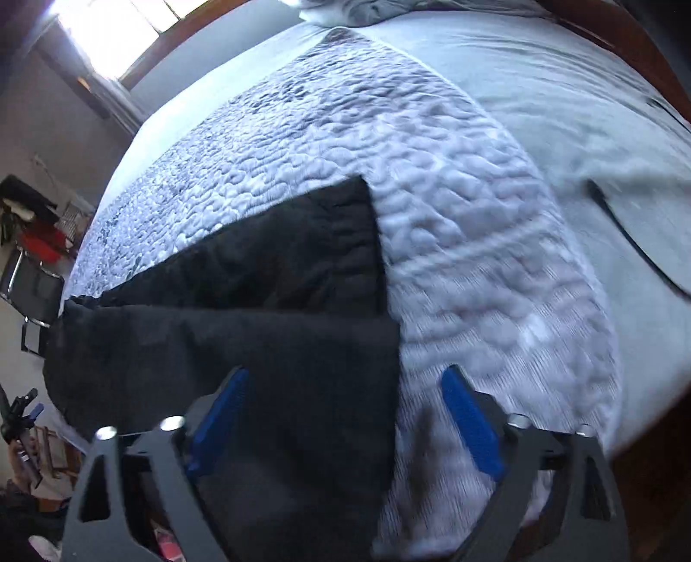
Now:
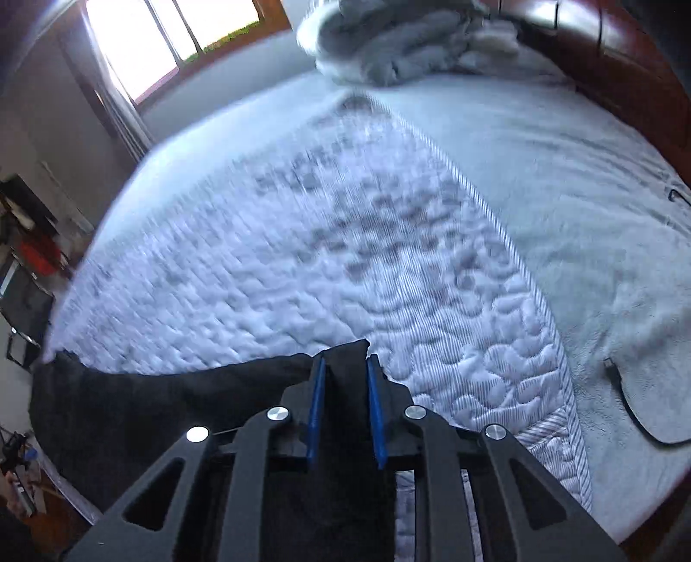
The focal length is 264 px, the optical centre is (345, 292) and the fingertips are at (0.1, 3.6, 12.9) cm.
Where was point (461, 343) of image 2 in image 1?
[432, 154]
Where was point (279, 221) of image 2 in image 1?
[272, 121]
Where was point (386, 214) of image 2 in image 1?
[364, 96]
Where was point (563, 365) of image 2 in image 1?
[538, 175]
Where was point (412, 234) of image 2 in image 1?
[387, 103]
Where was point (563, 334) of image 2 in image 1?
[534, 156]
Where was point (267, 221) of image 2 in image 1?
[261, 124]
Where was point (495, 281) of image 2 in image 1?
[460, 119]
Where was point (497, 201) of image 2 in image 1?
[462, 80]
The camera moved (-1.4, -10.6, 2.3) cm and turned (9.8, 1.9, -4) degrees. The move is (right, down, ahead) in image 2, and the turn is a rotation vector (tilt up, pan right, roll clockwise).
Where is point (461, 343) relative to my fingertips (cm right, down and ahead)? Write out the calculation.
Match in image 1: (432, 154)
Lens distortion: too large to triangulate
Depth ≈ 17.4 cm
Right of the camera ≈ 8.3 cm
Down from the camera ≈ 3.6 cm
From the fingertips = (right, down, depth) − fingertips = (8.3, 3.6, 17.4) − (0.1, 3.6, 12.9) = (8.2, 0.0, 4.5) cm
Between the fingers? no
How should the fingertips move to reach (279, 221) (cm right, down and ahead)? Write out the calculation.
Match in image 1: (272, 121)
Lens distortion: too large to triangulate
Depth ≈ 32.0 cm
Right of the camera ≈ -8.4 cm
Down from the camera ≈ -9.0 cm
From the fingertips = (right, down, depth) − fingertips = (-8.4, -9.0, 32.0) − (0.1, 3.6, 12.9) = (-8.5, -12.6, 19.1) cm
Between the fingers? no
